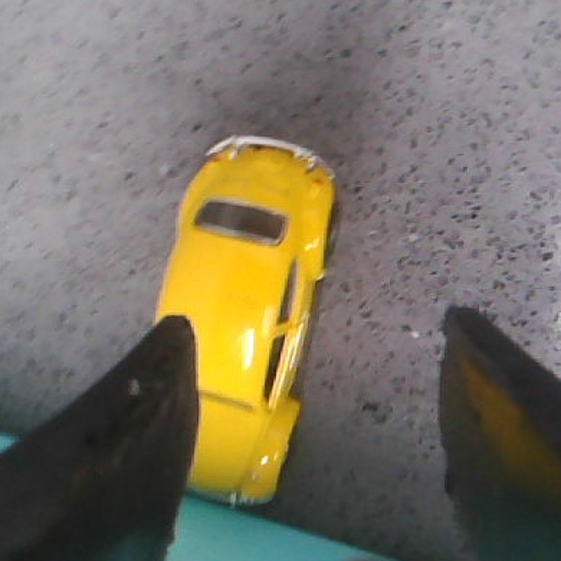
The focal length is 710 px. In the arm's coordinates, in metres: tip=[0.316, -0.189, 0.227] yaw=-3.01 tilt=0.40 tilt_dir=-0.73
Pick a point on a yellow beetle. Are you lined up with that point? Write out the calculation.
Yellow beetle: pixel (259, 206)
Going straight down, the gripper lands at: (395, 286)
Offset right in the image ≈ -0.035 m
Offset up in the image ≈ 0.025 m
Image right, in the arm's axes = (cos(yaw), sin(yaw)) = (cos(-3.01), sin(-3.01)) = (-0.991, -0.131)
Image up, in the arm's axes = (-sin(yaw), cos(yaw)) = (0.131, -0.991)
Move = offset right × image right + offset up × image up = -0.035 × (-0.991, -0.131) + 0.025 × (0.131, -0.991) = (0.038, -0.020) m
New position = tip + move = (0.316, -0.189) + (0.038, -0.020) = (0.354, -0.209) m
Distance to move = √(0.038² + (-0.020)²) = 0.043 m
Lined up (within 0.02 m)? 0.043 ≥ 0.02, so no
